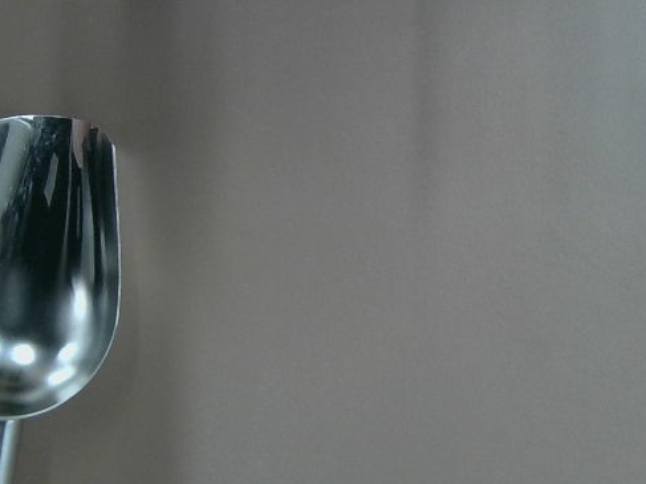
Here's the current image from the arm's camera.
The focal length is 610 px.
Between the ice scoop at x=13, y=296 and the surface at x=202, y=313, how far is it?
9.3 centimeters
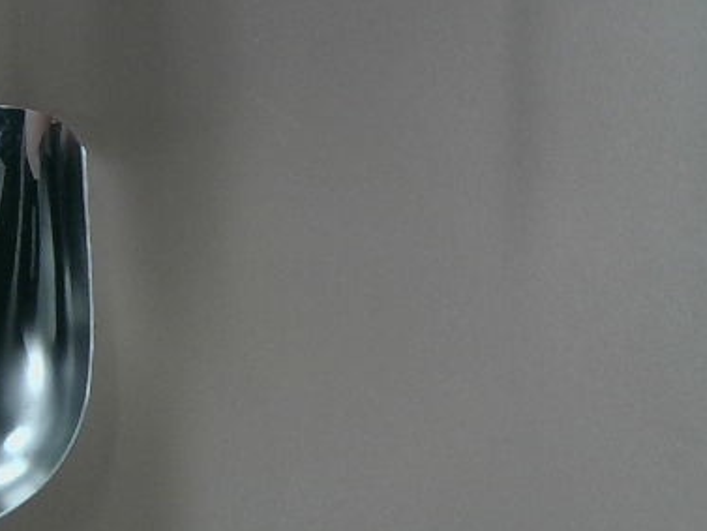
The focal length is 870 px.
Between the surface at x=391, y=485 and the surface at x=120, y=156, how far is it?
16.2 centimeters
